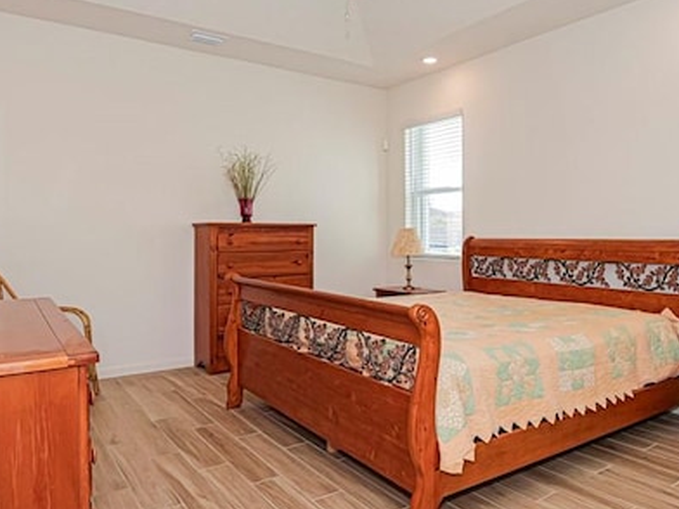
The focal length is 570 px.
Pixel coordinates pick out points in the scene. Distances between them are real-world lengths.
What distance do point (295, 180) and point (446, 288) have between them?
1843 mm

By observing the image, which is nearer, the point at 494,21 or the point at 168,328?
the point at 494,21

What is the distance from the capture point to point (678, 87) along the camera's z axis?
3.50 m

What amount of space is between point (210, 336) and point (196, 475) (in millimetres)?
1998

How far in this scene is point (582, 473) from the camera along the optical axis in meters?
2.81

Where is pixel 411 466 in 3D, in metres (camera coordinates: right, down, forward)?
(0.30, 0.86, 2.32)

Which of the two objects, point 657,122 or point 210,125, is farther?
point 210,125

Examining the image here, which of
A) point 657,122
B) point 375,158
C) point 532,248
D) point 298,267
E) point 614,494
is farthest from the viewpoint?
point 375,158

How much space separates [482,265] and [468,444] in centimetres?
282

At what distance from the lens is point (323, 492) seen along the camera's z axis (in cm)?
272

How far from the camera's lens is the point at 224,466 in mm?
3054

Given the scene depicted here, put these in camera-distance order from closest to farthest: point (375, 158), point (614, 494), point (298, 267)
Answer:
1. point (614, 494)
2. point (298, 267)
3. point (375, 158)

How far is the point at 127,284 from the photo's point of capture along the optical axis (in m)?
4.95

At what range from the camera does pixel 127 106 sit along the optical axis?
4895 mm

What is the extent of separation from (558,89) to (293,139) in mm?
2592

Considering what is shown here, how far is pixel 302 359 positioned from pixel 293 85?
337 cm

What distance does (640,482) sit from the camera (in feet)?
8.75

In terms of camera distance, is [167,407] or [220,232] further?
[220,232]

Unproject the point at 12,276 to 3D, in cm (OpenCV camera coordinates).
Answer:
(-241, 15, 454)

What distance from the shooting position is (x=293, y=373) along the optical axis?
328 cm

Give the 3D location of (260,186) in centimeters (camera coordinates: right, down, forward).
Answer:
(-73, -66, 553)

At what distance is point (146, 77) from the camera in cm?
496

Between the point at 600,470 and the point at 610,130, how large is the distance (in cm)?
237
